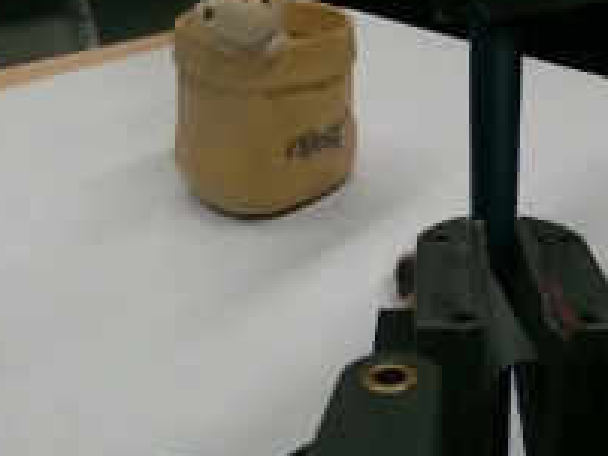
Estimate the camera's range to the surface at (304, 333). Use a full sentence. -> The surface at (304, 333) appears at a camera distance of 23.8 centimetres.
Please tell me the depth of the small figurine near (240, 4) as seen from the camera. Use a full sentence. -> The camera's distance to the small figurine near (240, 4) comes out to 24.9 centimetres.
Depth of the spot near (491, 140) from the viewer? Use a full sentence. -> From the viewpoint of this photo, the spot near (491, 140) is 8.5 centimetres away.
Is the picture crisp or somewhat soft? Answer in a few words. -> Somewhat soft and grainy.
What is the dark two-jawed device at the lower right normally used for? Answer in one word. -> Gripping
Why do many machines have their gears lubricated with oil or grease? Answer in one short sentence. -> Lubrication reduces friction and wear between the moving teeth.
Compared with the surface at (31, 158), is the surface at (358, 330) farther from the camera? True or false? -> false
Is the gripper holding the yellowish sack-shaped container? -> No, it isn't.
